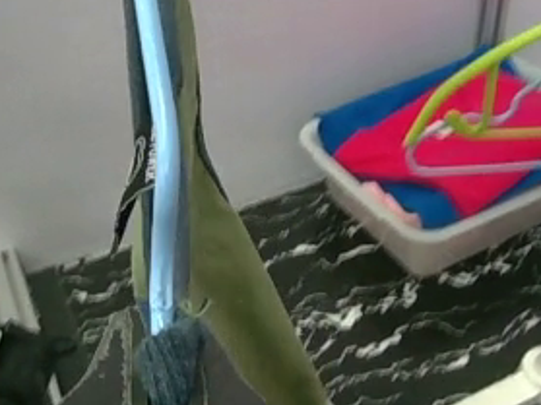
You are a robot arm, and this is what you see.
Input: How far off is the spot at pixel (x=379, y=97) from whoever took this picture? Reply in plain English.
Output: 1024 millimetres.
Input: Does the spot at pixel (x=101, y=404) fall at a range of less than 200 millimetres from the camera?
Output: Yes
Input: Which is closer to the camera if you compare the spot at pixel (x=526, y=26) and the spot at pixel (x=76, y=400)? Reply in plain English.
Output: The closer one is the spot at pixel (x=76, y=400).
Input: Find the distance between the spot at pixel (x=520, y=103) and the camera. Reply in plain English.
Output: 947 millimetres.
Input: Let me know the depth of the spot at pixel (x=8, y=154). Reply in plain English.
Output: Approximately 916 millimetres.
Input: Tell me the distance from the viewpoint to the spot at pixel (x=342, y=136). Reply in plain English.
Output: The camera is 989 millimetres from the spot at pixel (x=342, y=136).
